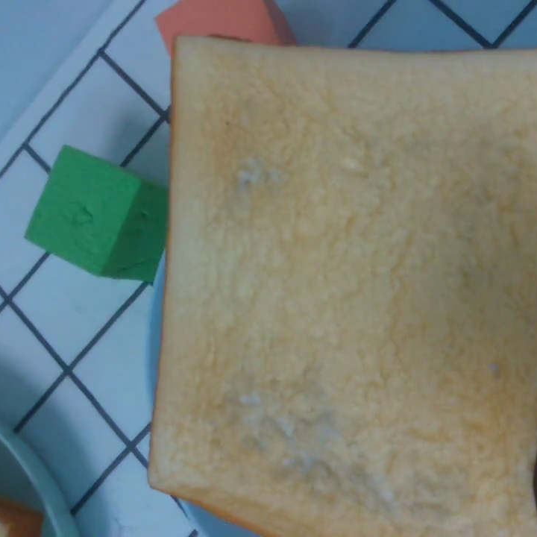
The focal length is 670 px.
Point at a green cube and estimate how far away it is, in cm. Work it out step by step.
Pixel: (98, 212)
Opposite edges: (83, 269), (124, 169)
Span in pixels = sqrt((124 - 83)^2 + (269 - 169)^2) = 108 px
Real span: about 3.7 cm
Depth = focal length * real span / span in pixels = 670 * 3.7 / 108 = 23.0 cm
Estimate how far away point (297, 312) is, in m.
0.135
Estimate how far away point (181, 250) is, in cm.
14.1
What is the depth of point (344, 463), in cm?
13.3
